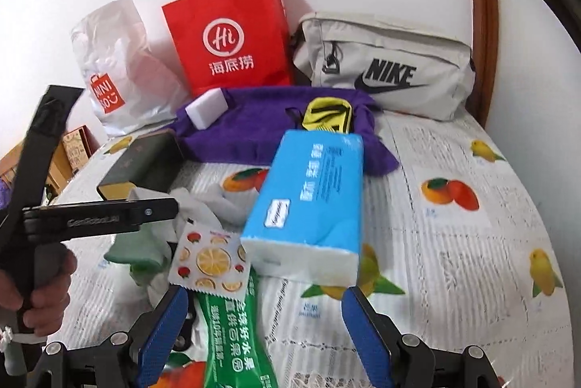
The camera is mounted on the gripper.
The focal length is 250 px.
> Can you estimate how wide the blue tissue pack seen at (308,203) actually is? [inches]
3.4 inches
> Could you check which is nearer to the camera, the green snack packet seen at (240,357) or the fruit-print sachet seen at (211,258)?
the green snack packet
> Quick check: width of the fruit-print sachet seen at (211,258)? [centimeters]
6.5 centimeters
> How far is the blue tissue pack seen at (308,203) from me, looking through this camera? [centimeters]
18.6 centimeters
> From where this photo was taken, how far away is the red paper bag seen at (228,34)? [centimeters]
38.0 centimeters
